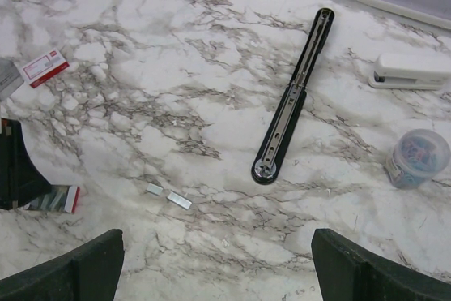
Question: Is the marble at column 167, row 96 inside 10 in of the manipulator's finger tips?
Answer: no

